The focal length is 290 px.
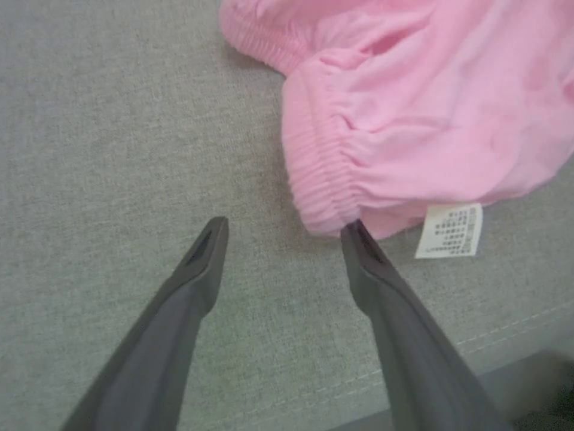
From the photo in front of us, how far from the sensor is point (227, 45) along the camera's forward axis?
0.163 metres

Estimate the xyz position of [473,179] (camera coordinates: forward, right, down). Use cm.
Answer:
(11.0, 6.9, -1.3)

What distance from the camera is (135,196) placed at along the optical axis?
0.449 feet

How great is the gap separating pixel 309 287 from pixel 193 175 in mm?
78

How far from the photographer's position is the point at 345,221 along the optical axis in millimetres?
105

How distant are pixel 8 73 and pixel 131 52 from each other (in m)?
0.071

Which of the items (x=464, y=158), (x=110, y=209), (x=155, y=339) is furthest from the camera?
(x=110, y=209)

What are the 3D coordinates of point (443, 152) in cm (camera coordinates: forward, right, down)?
(11.2, 5.9, -2.4)

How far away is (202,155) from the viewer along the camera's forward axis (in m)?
0.145

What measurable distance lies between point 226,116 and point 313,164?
0.231 feet

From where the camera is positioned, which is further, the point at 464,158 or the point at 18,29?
the point at 18,29

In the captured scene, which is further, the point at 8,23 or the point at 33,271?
the point at 8,23

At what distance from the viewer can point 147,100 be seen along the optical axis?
14.9cm

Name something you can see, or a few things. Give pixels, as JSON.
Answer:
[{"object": "label", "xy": [450, 230]}]

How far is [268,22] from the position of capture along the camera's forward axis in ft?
0.459

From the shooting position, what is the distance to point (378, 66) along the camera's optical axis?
0.118 m

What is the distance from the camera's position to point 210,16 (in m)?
0.169

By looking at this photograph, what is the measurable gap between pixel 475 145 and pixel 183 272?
0.379ft
